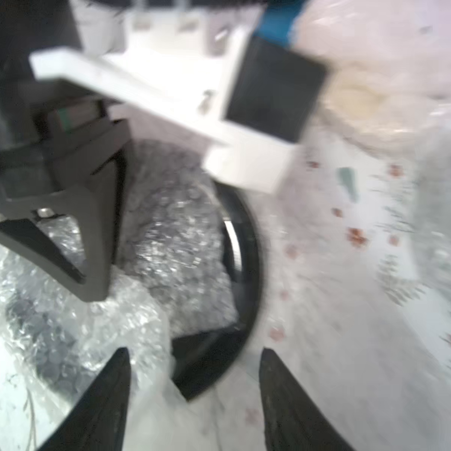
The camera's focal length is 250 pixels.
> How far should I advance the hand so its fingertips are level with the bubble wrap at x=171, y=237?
approximately 93 millimetres
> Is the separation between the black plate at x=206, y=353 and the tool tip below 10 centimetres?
yes
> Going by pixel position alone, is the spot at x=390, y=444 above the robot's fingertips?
no
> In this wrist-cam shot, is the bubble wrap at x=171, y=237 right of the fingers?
no
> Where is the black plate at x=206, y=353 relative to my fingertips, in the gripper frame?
7 millimetres to the right / 58 millimetres down / 49 millimetres forward
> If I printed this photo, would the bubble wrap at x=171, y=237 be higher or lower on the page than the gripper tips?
higher
